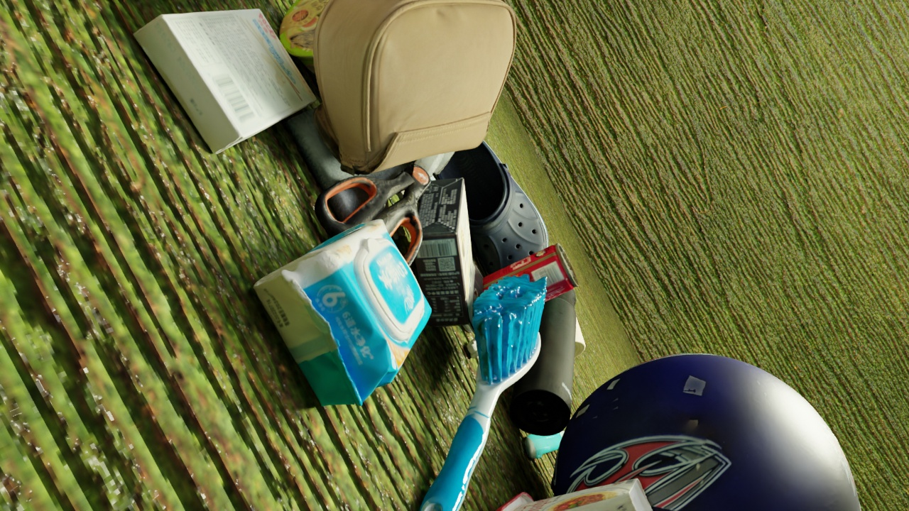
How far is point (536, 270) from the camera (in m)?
0.69
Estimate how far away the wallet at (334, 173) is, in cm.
57.6
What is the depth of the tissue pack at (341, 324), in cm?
42.7
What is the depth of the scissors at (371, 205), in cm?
57.5
